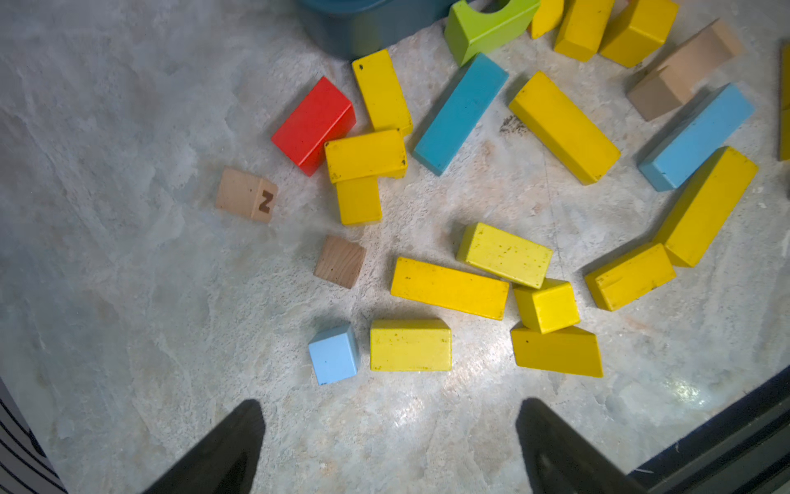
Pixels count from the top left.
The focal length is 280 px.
Q1. Where does the yellow bar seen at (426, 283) lie, in centimeters, relative to the point between the gripper's closed fingertips? Use camera axes x right, y down, z forward.
A1. (2.7, -2.6, 11.8)

